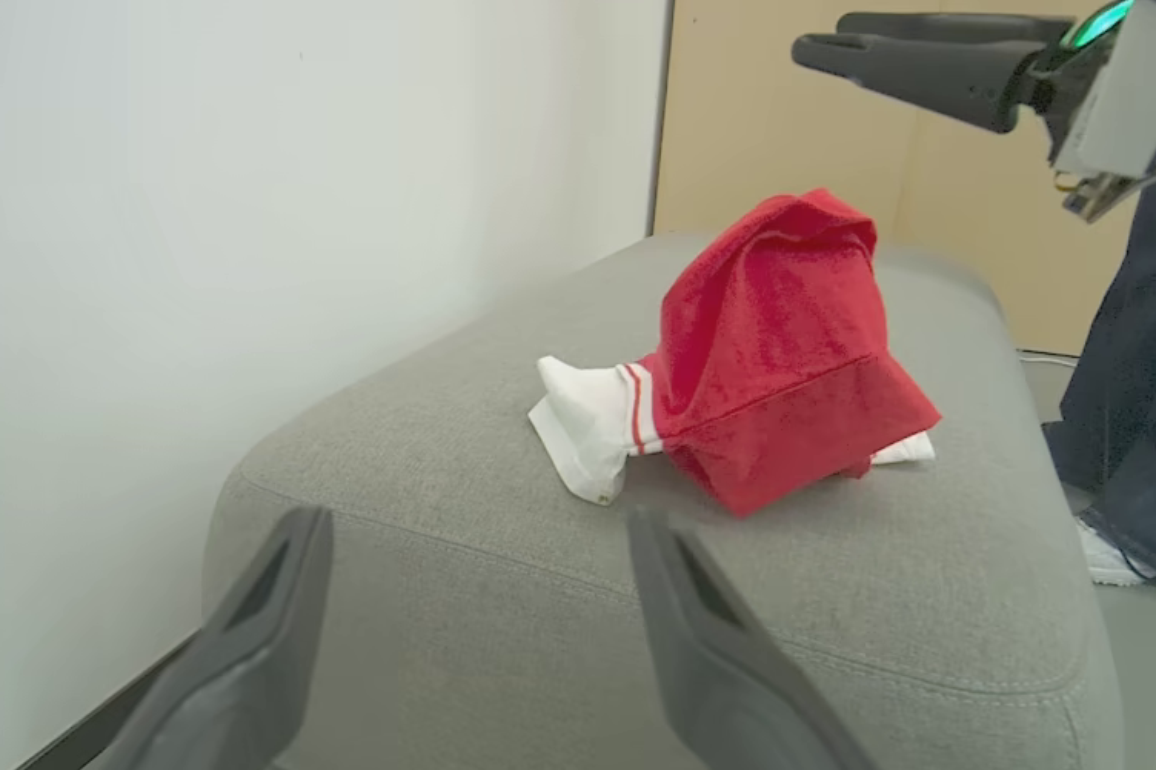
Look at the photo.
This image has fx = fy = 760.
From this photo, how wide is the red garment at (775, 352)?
11.2cm.
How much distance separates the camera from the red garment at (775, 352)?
36.2cm.
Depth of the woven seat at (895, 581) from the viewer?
36.4cm.
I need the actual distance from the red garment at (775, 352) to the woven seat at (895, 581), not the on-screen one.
12.5cm.
